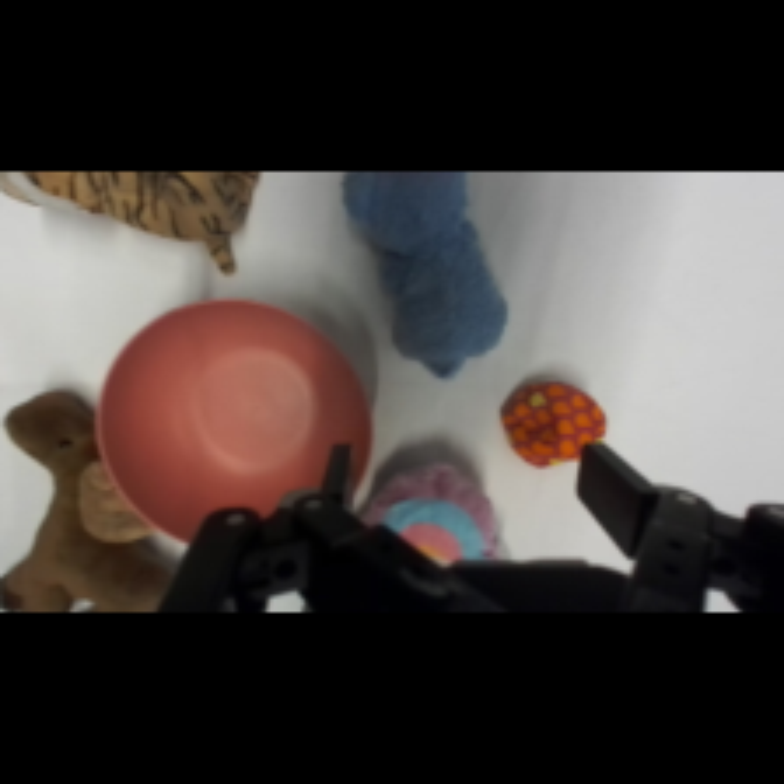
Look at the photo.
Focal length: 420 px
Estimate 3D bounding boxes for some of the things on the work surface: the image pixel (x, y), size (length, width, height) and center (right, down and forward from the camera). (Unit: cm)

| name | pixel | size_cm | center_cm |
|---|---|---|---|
| blue plush toy | [449, 309] | [12.9, 7.3, 7.1] | [2.5, -8.0, 28.3] |
| orange patterned ball | [547, 425] | [6.2, 5.0, 6.3] | [11.3, 1.7, 31.7] |

